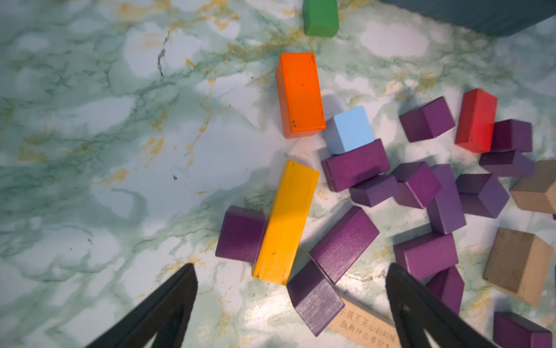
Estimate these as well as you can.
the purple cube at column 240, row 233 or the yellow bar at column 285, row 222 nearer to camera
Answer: The purple cube
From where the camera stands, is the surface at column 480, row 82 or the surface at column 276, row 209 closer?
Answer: The surface at column 276, row 209
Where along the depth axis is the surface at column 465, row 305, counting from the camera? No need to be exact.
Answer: ~8 inches
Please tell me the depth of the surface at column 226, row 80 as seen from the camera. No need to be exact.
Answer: ~7 inches
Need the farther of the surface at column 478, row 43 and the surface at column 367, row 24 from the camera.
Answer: The surface at column 478, row 43
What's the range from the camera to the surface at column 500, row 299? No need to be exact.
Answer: ~9 inches
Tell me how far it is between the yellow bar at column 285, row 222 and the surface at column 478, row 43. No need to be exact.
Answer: ~12 inches
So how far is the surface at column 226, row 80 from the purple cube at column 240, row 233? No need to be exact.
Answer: ~5 inches
